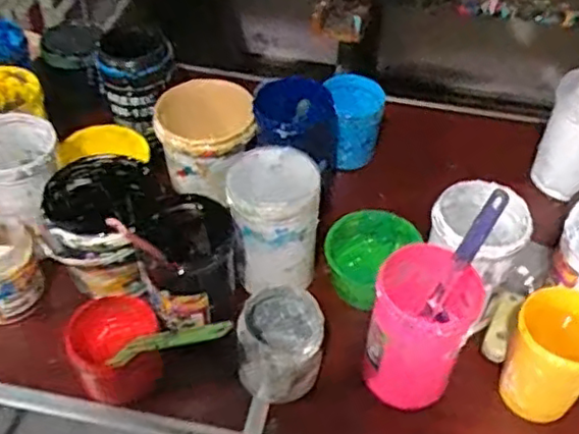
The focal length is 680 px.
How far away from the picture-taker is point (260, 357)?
649mm

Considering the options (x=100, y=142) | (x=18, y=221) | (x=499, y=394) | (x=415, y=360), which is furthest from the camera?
(x=100, y=142)

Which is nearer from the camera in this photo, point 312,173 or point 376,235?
point 312,173

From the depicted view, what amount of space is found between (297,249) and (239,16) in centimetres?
90.2

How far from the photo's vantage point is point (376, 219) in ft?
2.759

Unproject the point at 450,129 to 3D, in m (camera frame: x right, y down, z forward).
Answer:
(0.243, -0.132, 1.016)

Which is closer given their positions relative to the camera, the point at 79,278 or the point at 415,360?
the point at 415,360

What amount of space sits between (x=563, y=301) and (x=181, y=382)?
431 millimetres

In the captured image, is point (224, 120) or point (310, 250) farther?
point (224, 120)

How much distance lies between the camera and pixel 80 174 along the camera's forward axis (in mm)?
797

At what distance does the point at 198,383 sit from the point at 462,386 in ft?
0.978

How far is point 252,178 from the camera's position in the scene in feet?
2.390

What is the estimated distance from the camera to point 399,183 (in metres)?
0.978

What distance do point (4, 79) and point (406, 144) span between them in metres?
0.567

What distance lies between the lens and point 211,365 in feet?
2.602

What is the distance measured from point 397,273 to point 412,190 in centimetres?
31.8

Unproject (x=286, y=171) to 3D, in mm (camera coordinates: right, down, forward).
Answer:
(-3, -49, 729)

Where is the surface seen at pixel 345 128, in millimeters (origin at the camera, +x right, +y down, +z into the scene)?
(77, -121, 928)

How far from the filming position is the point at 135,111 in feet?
3.025

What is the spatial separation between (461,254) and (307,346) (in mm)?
175

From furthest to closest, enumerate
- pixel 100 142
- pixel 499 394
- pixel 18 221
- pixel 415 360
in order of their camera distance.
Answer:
pixel 100 142 → pixel 18 221 → pixel 499 394 → pixel 415 360

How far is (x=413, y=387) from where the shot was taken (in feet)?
2.222

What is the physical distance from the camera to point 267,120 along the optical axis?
2.723ft
